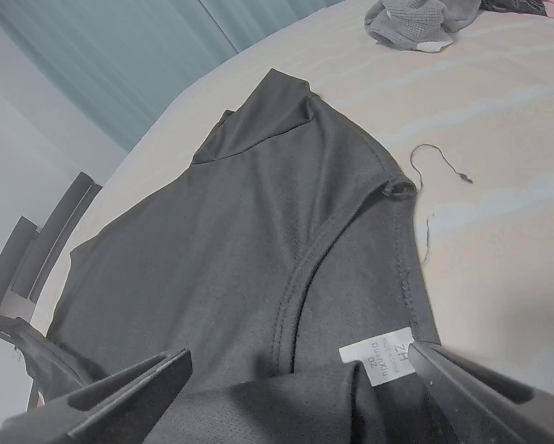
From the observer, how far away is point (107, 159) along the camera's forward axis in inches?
85.43

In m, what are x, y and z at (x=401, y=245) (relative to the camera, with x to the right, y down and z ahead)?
(0.059, 0.011, 0.104)

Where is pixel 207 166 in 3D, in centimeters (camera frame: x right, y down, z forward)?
(-8.2, -6.5, 27.2)

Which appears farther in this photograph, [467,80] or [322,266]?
[467,80]

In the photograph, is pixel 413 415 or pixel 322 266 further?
pixel 322 266

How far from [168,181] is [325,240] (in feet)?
0.98

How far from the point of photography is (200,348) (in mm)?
131

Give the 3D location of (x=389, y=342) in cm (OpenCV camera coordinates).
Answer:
(4.5, 4.8, 8.3)

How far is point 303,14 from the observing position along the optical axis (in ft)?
3.51

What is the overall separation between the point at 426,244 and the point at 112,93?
254.7 centimetres

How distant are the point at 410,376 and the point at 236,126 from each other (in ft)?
0.90

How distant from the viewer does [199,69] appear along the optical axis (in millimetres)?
1459

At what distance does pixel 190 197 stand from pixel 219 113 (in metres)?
0.24

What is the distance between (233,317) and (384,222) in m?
0.10

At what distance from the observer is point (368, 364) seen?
0.269ft

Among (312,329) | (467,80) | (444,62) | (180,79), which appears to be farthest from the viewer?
(180,79)

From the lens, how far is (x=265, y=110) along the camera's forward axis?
0.25 m

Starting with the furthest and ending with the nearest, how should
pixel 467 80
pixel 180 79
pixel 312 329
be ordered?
pixel 180 79
pixel 467 80
pixel 312 329

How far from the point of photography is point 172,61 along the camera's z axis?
1.45 metres

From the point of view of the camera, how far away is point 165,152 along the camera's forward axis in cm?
47.7

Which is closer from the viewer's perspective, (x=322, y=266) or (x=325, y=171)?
(x=322, y=266)

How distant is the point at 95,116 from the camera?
2020mm

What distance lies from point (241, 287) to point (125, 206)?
0.39m
